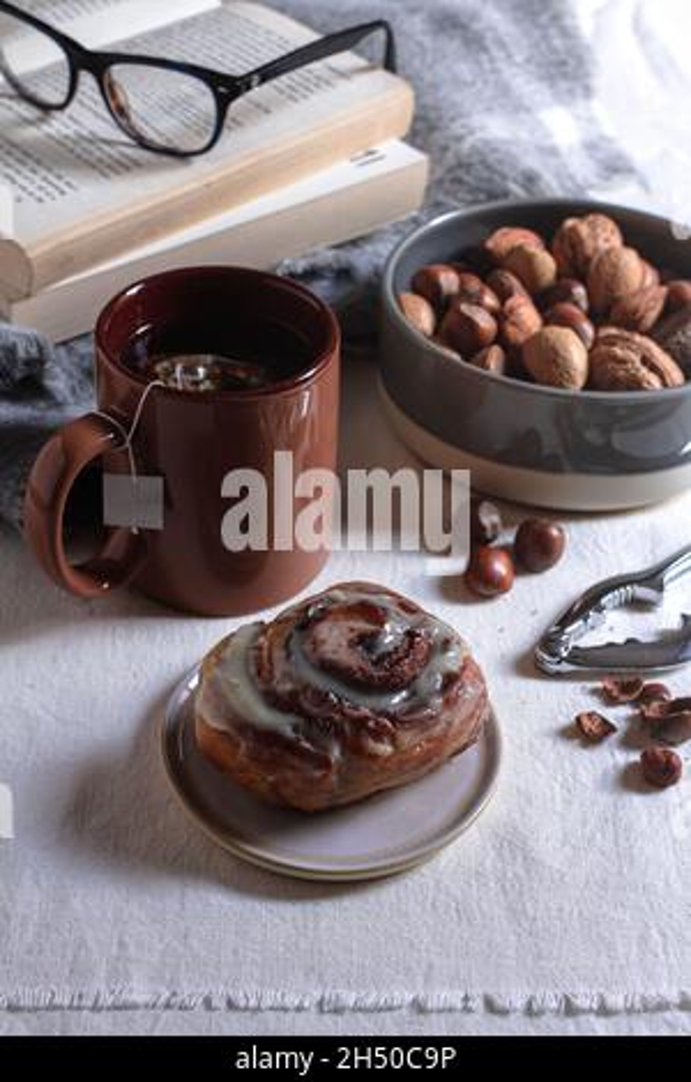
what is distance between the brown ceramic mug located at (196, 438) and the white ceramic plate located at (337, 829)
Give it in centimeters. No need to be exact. 14 centimeters
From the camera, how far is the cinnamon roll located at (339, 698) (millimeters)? 761 millimeters
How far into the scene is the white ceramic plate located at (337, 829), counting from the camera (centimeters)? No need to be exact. 77 centimeters
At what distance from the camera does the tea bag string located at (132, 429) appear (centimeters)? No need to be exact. 83 centimeters
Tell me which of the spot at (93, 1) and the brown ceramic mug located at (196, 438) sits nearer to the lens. the brown ceramic mug located at (196, 438)
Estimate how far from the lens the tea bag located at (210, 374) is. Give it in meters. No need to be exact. 0.86 meters
